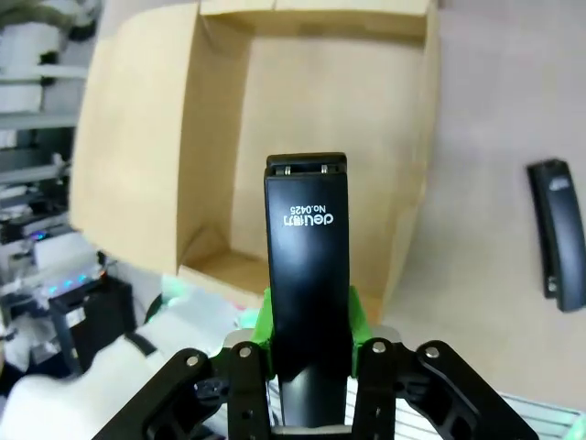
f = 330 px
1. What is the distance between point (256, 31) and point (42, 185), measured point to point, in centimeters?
Around 217.0 cm
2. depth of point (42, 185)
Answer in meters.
Around 1.737 m
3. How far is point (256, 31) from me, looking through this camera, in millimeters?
Around 279 mm
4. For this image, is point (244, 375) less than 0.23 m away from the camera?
Yes
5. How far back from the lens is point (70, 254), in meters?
Around 1.783 m
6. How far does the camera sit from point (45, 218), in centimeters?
Around 158.4 cm
